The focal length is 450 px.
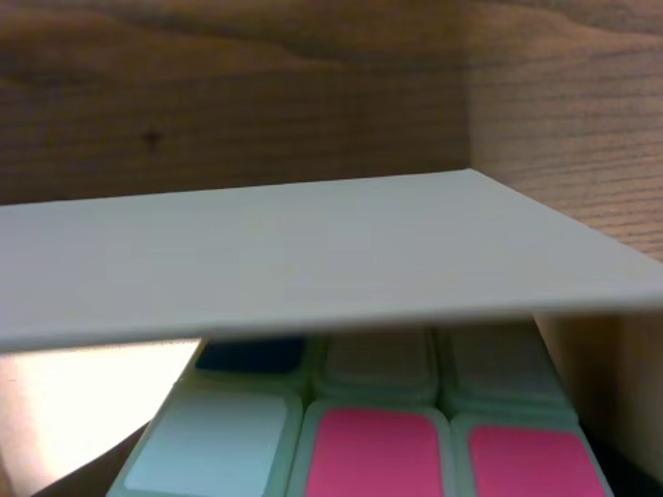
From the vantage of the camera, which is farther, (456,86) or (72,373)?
(72,373)

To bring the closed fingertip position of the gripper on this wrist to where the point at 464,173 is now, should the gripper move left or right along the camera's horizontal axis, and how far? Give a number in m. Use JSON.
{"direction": "right", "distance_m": 0.035}

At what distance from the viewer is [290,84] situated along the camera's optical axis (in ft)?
0.455

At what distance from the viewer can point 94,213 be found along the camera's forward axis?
0.122m

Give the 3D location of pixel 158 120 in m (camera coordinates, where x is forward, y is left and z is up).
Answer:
(0.144, 0.054, 0.040)

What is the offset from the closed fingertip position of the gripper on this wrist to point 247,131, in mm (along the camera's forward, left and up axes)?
(49, 34, 71)

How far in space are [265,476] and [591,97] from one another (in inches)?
5.62

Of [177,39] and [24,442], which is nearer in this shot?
[177,39]

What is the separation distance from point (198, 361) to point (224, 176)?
8.6 centimetres

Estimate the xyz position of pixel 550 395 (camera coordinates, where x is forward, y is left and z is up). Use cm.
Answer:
(6.3, -3.2, -2.2)

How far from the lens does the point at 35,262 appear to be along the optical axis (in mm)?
83

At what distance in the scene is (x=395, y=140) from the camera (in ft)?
0.466

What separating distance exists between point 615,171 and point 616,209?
0.042 ft

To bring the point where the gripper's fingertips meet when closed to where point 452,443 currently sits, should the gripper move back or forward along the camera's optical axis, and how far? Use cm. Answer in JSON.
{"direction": "back", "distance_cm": 3.6}

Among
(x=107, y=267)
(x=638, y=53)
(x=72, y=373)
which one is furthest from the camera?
(x=72, y=373)

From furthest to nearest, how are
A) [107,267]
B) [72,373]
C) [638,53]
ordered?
[72,373] > [638,53] > [107,267]

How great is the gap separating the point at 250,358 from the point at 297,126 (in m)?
0.089

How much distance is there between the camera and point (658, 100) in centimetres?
13.4

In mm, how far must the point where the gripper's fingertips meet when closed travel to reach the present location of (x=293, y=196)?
61

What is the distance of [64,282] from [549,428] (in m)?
0.077

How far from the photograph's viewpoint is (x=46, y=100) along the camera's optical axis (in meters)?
0.144

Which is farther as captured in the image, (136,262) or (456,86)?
(456,86)

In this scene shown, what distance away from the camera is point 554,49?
0.132 m

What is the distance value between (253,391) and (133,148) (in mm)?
107

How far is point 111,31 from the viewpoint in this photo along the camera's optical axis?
5.40 inches

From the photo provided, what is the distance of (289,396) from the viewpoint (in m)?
0.066

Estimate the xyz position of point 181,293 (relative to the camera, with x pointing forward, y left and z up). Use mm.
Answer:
(64, 21, -6)
